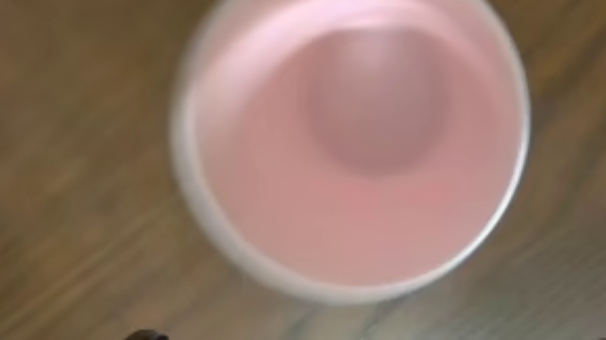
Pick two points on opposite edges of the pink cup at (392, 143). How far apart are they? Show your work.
Actual span ~ 7.6 cm
Opposite edges: (192, 43), (508, 201)
Span in the image = sqrt((508 - 192)**2 + (201 - 43)**2) = 353 px
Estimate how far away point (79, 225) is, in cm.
24.1
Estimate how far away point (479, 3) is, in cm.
14.0
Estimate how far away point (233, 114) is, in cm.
15.9
